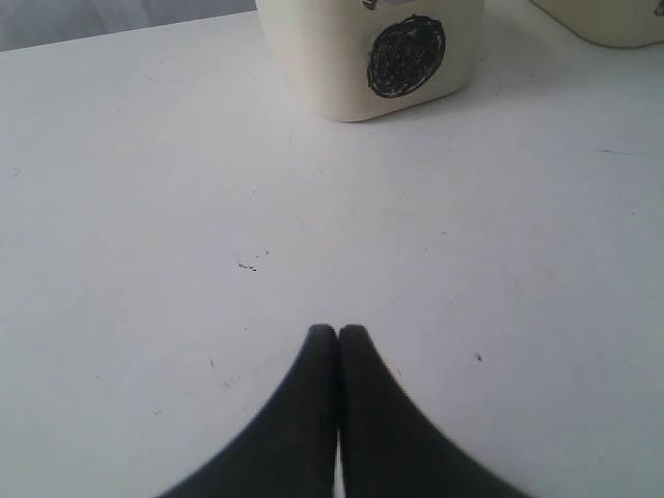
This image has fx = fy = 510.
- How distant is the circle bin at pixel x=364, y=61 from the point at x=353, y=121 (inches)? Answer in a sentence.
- As the crow flies, the point at x=353, y=121 to the circle bin at pixel x=364, y=61 is 2.5 in.
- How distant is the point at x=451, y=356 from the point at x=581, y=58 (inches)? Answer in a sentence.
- As the crow flies, the point at x=581, y=58 to the point at x=451, y=356 is 13.7 in.
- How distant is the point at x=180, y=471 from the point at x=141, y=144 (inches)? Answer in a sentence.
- As the crow flies, the point at x=141, y=144 to the point at x=180, y=471 is 11.5 in.
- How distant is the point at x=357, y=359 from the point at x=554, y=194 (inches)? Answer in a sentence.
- As the crow flies, the point at x=554, y=194 to the point at x=357, y=359 is 10.9 in.
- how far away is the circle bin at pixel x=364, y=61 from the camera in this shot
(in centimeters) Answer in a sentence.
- The circle bin at pixel x=364, y=61 is at a depth of 37.3 cm.
